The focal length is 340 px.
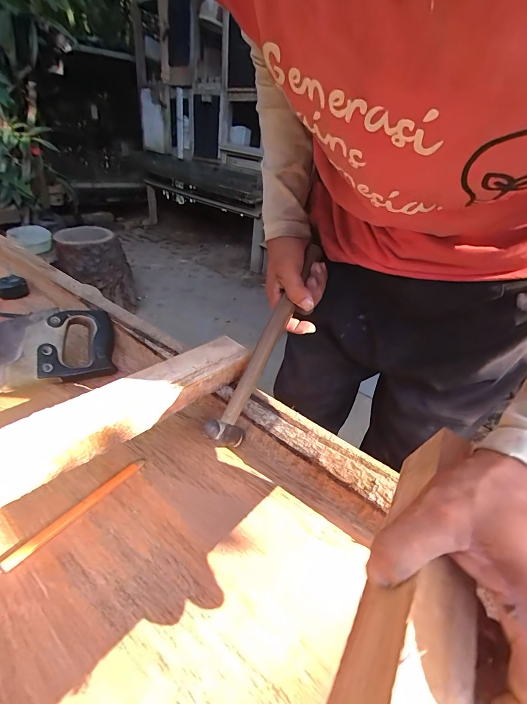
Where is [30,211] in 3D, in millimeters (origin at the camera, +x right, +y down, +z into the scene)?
(-1291, -779, 1883)

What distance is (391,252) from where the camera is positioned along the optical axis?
15.68 inches

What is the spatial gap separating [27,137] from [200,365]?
2.212 metres

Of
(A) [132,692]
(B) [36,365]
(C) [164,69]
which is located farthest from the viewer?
(C) [164,69]

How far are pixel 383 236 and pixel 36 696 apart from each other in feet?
1.668

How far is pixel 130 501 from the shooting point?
0.369m

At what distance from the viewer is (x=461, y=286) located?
0.431 meters

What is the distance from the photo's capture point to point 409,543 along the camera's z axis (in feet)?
0.596

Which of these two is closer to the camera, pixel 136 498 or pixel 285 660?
pixel 285 660

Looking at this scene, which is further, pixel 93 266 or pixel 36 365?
pixel 93 266

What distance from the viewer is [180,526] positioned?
35.0 cm

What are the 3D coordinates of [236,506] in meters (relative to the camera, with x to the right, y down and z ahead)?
(-0.029, 0.169, 0.372)

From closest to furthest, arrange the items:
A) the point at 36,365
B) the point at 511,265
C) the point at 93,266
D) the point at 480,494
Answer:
the point at 480,494
the point at 511,265
the point at 36,365
the point at 93,266

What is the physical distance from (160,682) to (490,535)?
0.859ft

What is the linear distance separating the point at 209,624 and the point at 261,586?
2.10 inches

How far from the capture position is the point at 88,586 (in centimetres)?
30.2

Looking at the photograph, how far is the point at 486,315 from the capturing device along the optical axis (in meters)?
0.416

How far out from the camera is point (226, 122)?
6.481 feet

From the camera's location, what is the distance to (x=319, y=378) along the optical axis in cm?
59.2

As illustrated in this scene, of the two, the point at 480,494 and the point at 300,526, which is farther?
the point at 300,526

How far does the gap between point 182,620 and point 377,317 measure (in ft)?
1.370

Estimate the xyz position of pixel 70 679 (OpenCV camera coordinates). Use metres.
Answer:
(-0.143, 0.242, 0.252)

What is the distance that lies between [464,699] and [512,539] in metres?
0.070
